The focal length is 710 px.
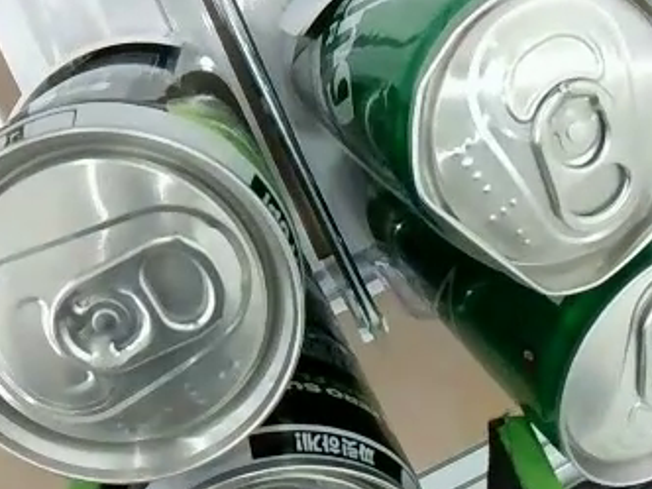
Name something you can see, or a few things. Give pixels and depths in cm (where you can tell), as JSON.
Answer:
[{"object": "wire rail", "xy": [270, 136]}, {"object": "green can", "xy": [651, 352], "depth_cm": 11.9}]

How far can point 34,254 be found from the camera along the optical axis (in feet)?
0.284

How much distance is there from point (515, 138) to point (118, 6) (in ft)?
0.480

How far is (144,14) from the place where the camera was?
202 millimetres

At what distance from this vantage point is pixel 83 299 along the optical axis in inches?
3.47

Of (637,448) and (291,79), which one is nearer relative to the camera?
(637,448)

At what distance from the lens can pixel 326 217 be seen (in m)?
0.242

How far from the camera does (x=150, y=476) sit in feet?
0.321

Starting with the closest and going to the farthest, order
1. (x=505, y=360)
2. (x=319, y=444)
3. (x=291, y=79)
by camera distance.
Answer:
(x=319, y=444), (x=505, y=360), (x=291, y=79)

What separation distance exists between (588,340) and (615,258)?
0.053 feet

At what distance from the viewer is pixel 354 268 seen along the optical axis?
0.820ft

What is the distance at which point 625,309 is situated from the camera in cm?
11.5

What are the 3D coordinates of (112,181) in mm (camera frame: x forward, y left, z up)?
(86, 26, 8)

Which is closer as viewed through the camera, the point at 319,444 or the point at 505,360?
the point at 319,444

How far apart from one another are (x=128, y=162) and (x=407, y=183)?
41 millimetres

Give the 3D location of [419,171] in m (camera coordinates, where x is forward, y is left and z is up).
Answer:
(0.098, -0.013, 0.010)

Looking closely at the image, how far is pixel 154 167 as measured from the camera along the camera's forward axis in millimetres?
86

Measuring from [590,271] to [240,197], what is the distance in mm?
58
